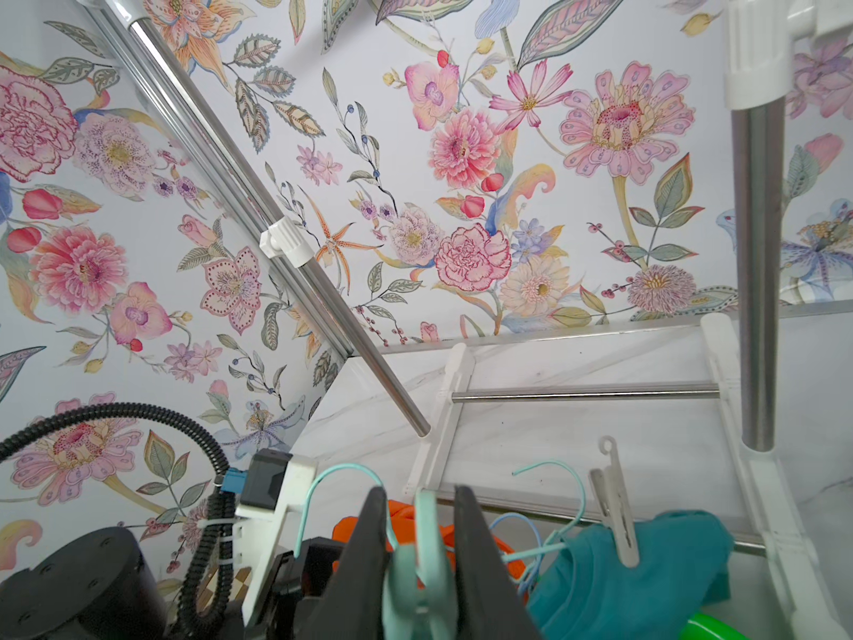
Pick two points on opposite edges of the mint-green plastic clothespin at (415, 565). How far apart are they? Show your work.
Physical size: about 1.3 cm
Opposite edges: (389, 565), (450, 565)
Apparent size = 450 - 389 = 61 px
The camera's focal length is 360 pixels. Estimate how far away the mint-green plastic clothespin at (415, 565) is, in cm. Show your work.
Depth = focal length * physical size / apparent size = 360 * 1.3 / 61 = 7.7 cm
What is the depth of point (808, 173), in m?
0.432
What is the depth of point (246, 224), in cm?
81.2
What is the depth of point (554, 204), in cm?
56.2
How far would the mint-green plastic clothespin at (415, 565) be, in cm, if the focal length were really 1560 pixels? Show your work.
Depth = focal length * physical size / apparent size = 1560 * 1.3 / 61 = 33.2 cm
